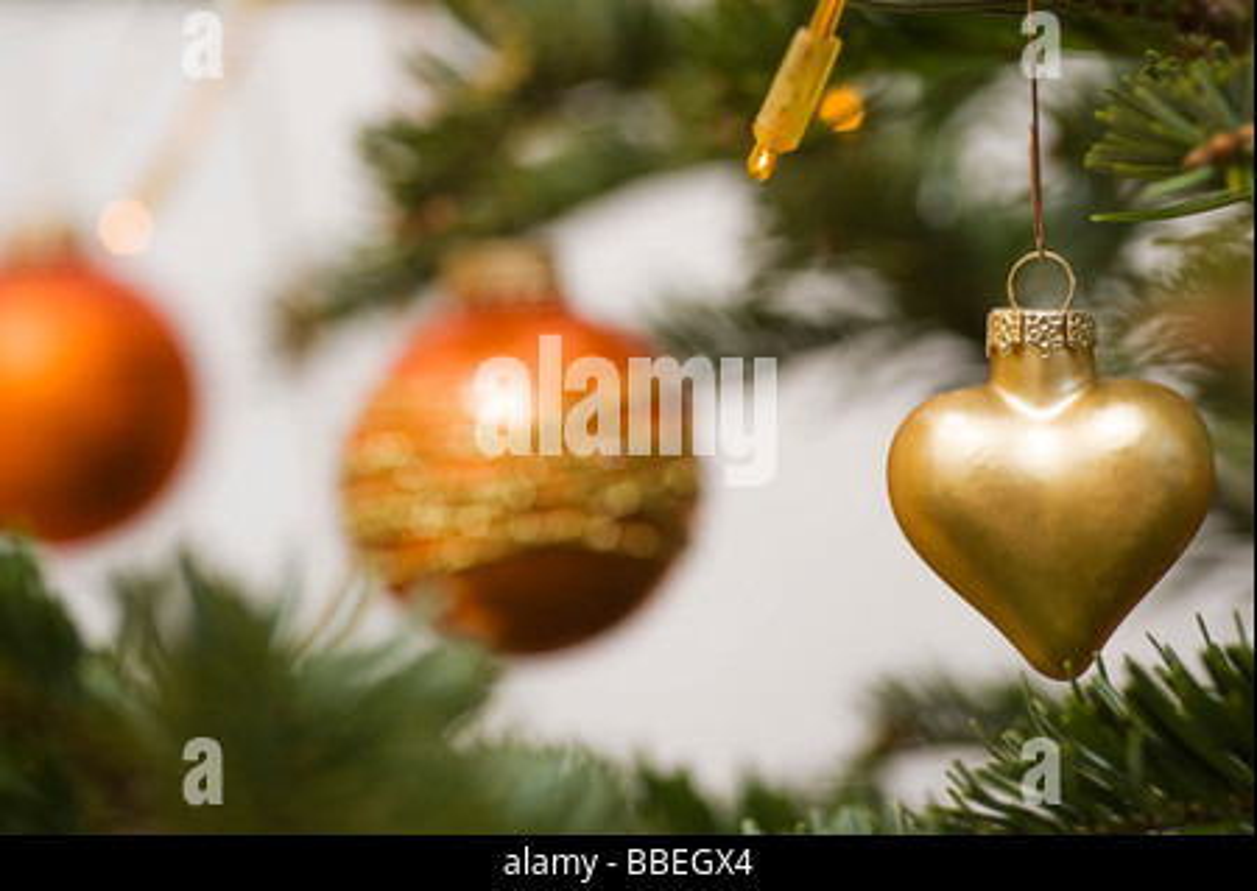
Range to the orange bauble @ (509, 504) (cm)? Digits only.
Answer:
41.4
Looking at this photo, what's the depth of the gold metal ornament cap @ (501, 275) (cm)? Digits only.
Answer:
44.2
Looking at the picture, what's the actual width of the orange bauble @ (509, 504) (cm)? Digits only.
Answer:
6.2
